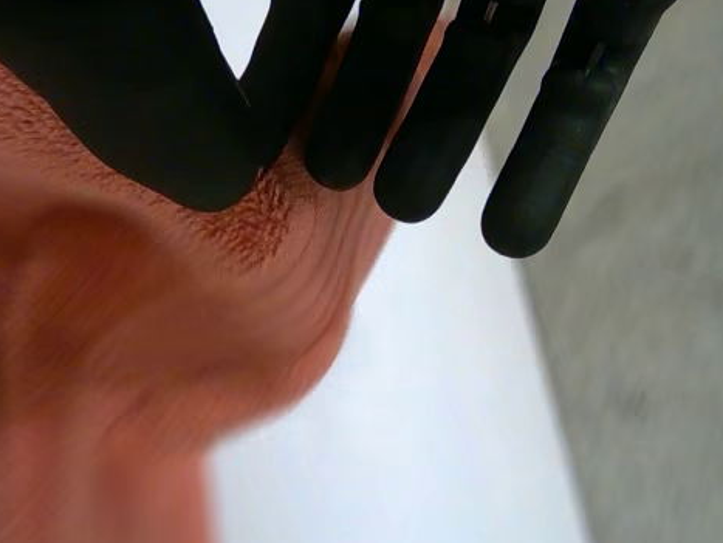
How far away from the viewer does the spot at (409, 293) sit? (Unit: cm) 44.7 cm from the camera.
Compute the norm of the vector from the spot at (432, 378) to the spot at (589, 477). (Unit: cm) About 25.1 cm, straight-line.
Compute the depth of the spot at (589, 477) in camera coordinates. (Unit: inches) Maybe 23.2 in.
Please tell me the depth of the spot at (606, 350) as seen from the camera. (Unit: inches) Around 23.3 in.
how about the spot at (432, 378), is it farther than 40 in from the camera nope
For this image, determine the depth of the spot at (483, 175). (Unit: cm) It's 65.5 cm away.
